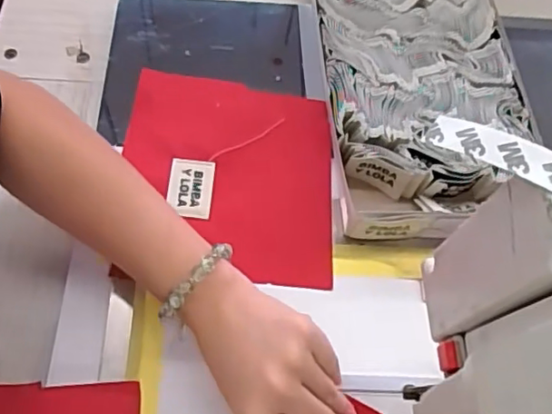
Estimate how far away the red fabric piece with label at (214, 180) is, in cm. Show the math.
Edge pixels: (252, 88), (254, 282)
Physical size: about 15.9 cm
Apparent size = sqrt((254 - 252)^2 + (282 - 88)^2) = 194 px
Focal length: about 570 px
Depth = focal length * physical size / apparent size = 570 * 15.9 / 194 = 46.7 cm
